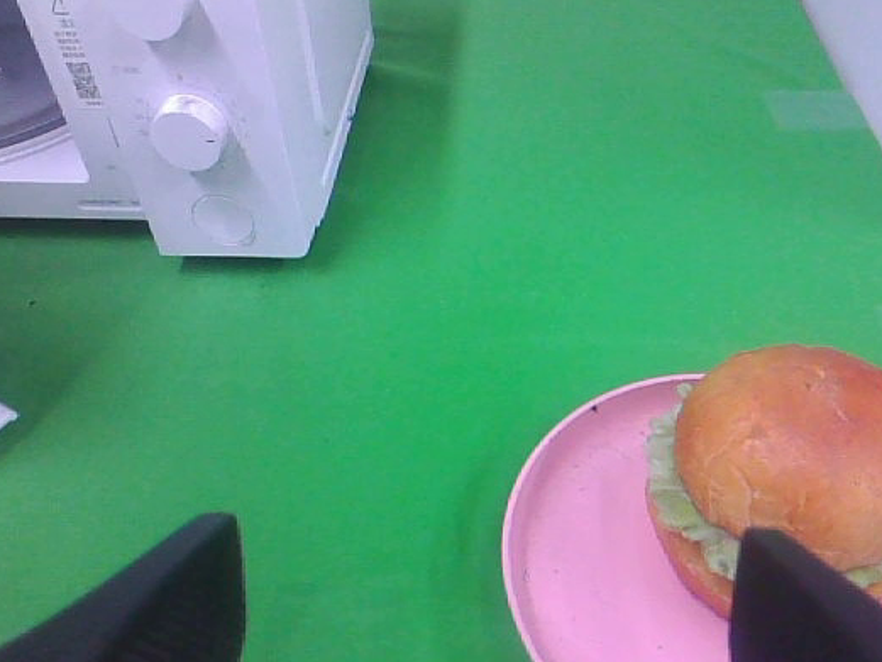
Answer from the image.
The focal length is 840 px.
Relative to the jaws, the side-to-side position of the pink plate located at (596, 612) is 1.9 inches right.
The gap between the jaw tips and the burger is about 7.7 inches.
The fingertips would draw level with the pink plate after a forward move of 7.9 inches.
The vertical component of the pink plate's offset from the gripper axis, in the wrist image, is 6.2 inches down.
